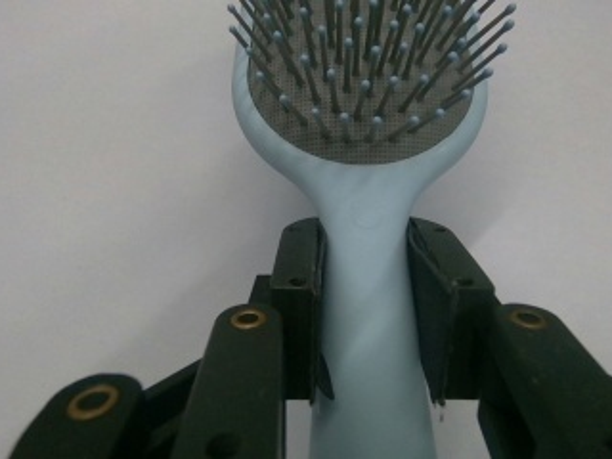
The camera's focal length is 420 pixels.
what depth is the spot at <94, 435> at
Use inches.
2.0
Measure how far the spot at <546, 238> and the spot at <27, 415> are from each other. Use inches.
7.2
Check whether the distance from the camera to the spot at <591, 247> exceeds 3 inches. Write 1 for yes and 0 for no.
1
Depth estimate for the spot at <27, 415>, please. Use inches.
5.1
